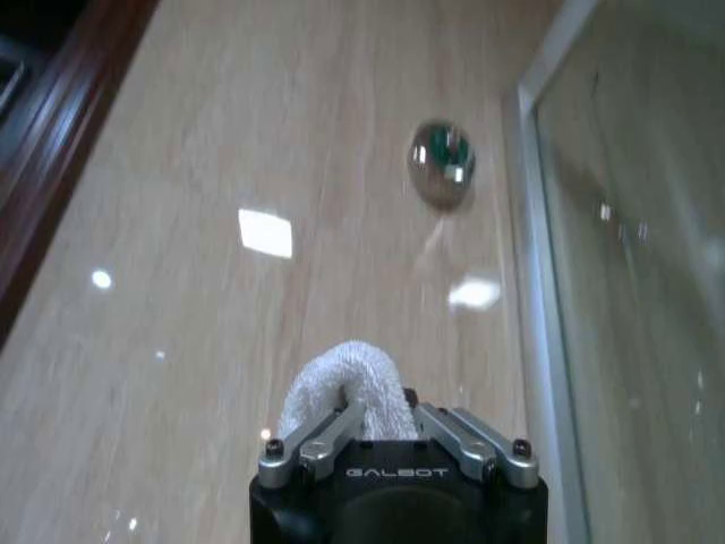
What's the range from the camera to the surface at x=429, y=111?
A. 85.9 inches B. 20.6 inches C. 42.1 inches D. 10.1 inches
B
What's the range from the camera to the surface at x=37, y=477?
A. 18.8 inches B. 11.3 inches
B
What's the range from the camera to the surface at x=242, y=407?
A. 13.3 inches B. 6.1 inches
A
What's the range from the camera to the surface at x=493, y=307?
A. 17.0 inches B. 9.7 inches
A
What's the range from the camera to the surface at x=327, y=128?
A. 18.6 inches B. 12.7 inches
A
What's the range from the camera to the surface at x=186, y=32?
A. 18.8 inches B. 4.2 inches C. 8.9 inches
A
